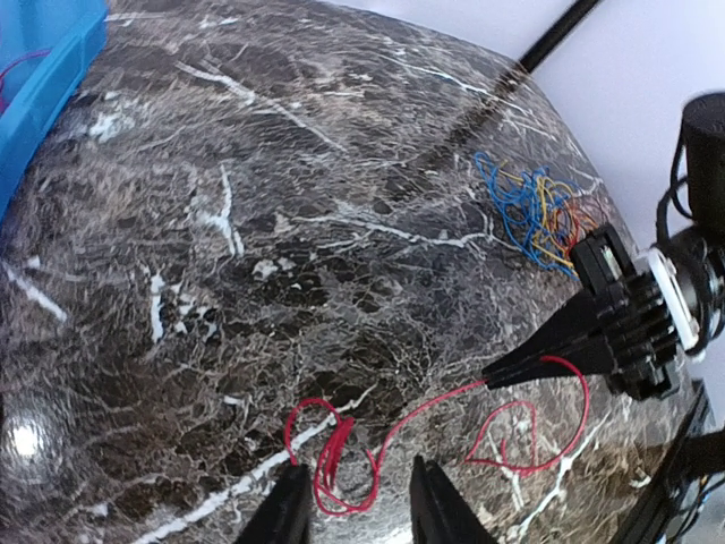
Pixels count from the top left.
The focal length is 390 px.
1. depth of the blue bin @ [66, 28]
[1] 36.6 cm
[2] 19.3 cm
2
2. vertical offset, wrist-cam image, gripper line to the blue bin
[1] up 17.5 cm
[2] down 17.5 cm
1
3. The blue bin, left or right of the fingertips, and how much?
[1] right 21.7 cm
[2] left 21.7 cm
2
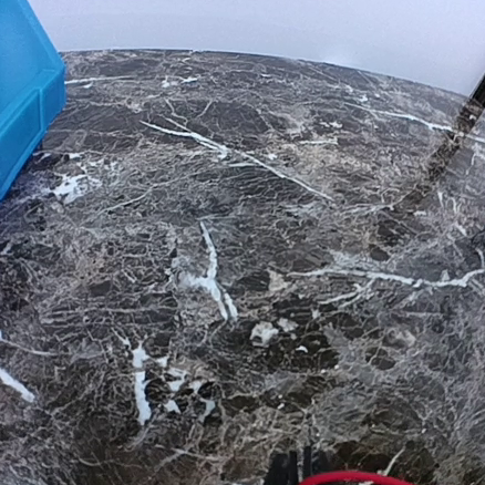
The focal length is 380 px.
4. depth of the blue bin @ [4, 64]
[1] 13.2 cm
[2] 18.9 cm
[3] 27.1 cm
2
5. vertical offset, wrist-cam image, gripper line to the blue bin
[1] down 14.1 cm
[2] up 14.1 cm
2
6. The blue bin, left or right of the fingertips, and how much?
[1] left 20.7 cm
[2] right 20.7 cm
1
